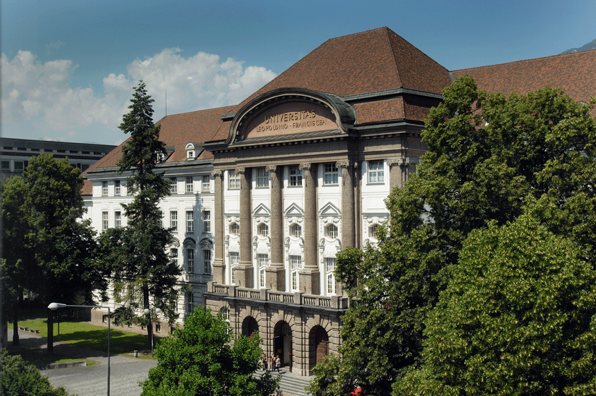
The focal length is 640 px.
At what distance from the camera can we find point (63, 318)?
252ft

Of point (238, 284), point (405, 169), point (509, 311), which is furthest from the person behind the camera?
point (238, 284)

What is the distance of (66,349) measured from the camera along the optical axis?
200 feet

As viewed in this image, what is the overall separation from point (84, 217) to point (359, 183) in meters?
43.1

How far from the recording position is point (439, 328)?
27.8m

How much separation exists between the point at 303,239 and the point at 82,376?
20.8 metres

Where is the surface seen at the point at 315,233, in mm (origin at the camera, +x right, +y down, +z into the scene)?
(1382, 2737, 50031)

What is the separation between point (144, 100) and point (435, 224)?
103 feet

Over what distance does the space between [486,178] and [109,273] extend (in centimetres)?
3898

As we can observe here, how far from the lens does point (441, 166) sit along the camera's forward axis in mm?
34750

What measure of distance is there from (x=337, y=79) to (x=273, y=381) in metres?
26.3

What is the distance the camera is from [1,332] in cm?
4731

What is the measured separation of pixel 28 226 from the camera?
58000 millimetres

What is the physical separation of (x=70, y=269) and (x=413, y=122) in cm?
3424

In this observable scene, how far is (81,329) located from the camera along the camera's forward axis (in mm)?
70812

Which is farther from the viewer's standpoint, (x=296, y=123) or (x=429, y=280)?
(x=296, y=123)

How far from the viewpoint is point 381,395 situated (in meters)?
34.6

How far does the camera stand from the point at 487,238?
2859cm

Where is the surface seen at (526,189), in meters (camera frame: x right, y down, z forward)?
(11.58, -0.44, 32.53)

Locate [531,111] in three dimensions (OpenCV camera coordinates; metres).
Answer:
(12.57, -4.67, 34.59)

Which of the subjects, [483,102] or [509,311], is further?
[483,102]

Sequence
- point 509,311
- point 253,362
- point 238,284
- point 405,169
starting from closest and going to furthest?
1. point 509,311
2. point 253,362
3. point 405,169
4. point 238,284

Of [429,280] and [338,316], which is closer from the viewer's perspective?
[429,280]
